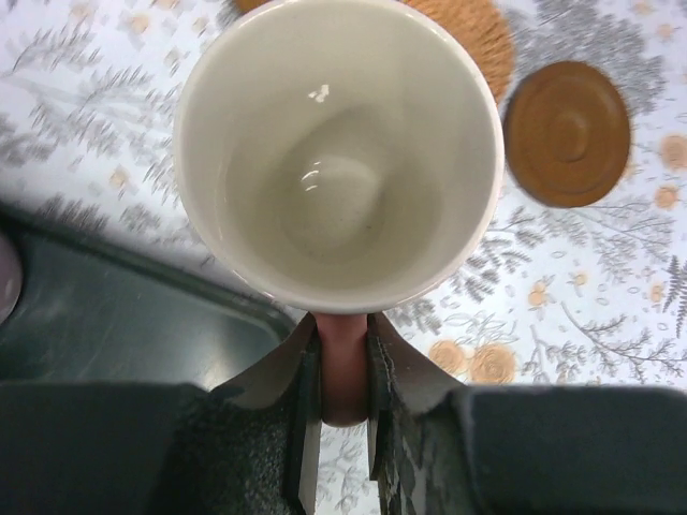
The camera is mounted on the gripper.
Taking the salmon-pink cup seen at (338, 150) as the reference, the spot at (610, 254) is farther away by 7.7 in.
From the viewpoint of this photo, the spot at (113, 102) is 10.1 in away.
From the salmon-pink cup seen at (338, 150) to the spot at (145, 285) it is 7.1 in.
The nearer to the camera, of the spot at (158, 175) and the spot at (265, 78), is the spot at (265, 78).
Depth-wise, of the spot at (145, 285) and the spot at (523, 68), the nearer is the spot at (145, 285).
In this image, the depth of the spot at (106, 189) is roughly 10.1 in.
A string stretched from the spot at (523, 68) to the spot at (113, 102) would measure 11.3 in.
